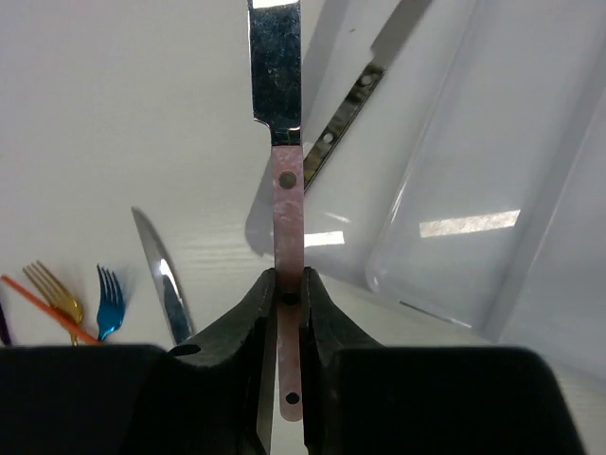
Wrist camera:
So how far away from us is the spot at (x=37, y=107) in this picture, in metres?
approx. 0.332m
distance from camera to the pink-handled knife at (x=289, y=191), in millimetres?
approx. 129mm
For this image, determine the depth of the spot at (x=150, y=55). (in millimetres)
approx. 305mm
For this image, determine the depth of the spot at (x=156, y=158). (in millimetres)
approx. 297mm
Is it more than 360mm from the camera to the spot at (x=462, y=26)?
no
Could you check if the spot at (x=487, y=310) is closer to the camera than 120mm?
no
